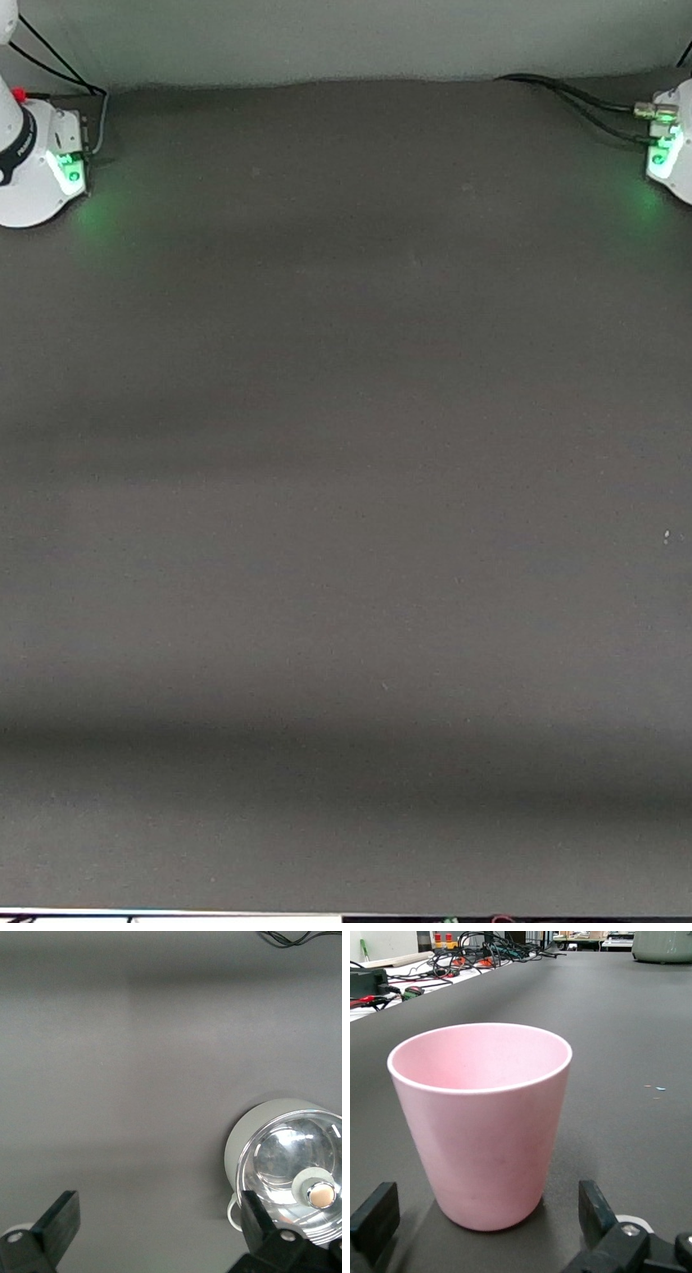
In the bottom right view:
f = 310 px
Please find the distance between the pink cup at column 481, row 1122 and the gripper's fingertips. Approx. 0.08 m
